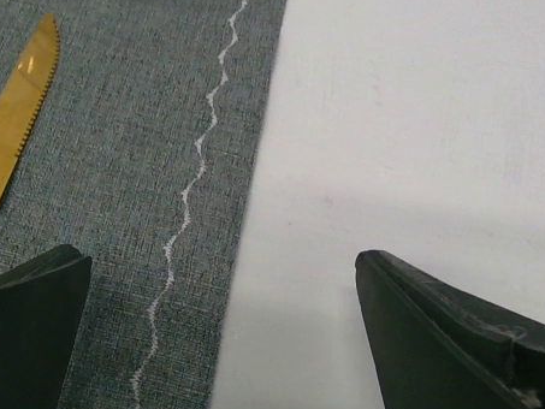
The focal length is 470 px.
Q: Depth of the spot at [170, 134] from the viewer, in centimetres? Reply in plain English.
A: About 18.5 centimeters from the camera.
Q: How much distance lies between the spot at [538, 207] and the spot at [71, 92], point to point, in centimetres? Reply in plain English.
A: Roughly 19.8 centimeters.
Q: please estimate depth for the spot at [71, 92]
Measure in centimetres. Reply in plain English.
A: Estimated at 18.3 centimeters.
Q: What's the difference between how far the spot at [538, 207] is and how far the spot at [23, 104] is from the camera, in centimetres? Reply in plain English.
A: About 3.1 centimeters.
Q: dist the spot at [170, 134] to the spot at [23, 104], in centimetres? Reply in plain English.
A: It comes to 5.8 centimeters.
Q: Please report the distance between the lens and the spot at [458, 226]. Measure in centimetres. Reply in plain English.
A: The spot at [458, 226] sits about 19.5 centimeters away.
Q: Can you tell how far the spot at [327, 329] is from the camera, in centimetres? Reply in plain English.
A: Roughly 16.8 centimeters.
